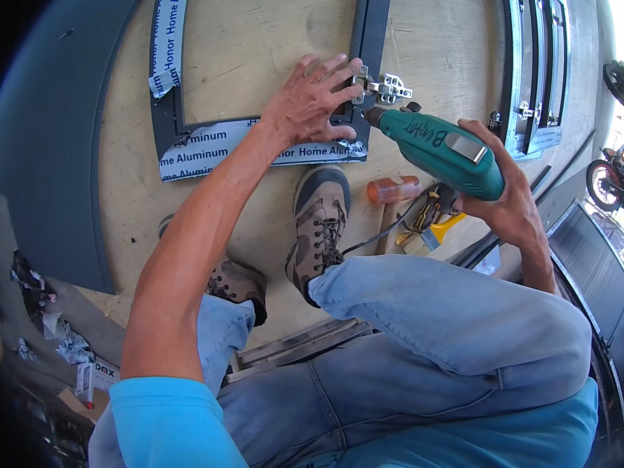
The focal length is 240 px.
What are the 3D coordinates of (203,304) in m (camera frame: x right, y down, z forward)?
(-0.168, 0.107, 0.329)

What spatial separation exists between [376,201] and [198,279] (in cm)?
32.1

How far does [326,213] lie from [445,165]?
0.21 meters

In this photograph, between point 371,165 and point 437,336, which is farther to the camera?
point 371,165

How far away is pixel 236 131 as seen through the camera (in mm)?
297

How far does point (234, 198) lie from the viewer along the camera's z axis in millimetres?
220

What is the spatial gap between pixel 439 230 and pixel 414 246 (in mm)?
76

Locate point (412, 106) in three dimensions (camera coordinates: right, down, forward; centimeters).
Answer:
(11.2, -14.7, 22.8)

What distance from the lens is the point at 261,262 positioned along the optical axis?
0.47 metres

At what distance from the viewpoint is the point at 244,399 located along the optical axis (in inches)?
10.47

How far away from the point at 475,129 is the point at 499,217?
8.6 cm

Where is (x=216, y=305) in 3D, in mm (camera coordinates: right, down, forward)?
(-152, 110, 343)

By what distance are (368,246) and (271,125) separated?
357mm

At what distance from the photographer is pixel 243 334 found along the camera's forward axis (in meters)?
0.35

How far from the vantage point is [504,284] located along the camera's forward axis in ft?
0.56

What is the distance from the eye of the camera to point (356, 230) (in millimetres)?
488

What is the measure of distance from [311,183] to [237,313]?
0.767ft

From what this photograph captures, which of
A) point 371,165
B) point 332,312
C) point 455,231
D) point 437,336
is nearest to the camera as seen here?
point 437,336

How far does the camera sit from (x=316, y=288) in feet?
1.18

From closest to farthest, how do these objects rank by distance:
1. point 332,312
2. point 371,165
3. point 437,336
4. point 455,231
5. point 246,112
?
point 437,336 < point 246,112 < point 332,312 < point 371,165 < point 455,231

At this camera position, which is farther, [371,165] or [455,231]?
[455,231]

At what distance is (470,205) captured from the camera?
0.21 metres

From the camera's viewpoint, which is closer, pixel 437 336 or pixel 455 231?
pixel 437 336
